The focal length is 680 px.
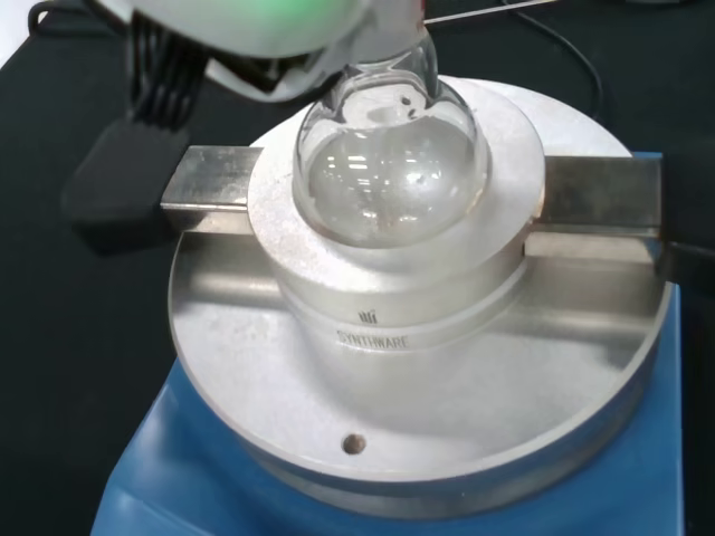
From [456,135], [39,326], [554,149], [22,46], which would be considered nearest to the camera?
[456,135]

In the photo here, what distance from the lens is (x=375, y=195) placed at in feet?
0.551

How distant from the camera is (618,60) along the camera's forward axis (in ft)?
1.186

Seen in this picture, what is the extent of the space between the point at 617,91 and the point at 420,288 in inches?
9.19

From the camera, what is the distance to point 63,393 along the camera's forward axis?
29.3 cm

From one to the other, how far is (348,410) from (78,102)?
320mm

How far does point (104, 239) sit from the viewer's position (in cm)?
20.1

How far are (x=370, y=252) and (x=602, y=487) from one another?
0.301 ft

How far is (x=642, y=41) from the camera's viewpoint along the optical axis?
0.367 metres

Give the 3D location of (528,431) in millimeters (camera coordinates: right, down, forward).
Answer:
(41, 40, 169)

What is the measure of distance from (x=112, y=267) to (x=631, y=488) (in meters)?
0.249

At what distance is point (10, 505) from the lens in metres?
0.267

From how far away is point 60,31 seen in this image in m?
0.463

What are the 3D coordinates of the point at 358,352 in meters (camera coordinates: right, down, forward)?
(-0.001, 0.023, 0.188)

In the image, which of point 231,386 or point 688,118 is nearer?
point 231,386

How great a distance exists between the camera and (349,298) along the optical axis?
17.3cm

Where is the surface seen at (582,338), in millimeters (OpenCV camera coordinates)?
(58, 18, 180)

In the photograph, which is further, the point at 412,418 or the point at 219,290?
the point at 219,290

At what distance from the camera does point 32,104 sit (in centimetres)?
42.1

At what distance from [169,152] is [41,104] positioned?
0.848 ft

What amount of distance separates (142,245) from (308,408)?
7.2cm

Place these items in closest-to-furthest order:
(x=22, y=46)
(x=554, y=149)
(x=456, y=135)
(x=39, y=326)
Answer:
(x=456, y=135) → (x=554, y=149) → (x=39, y=326) → (x=22, y=46)

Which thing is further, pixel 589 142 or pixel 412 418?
pixel 589 142
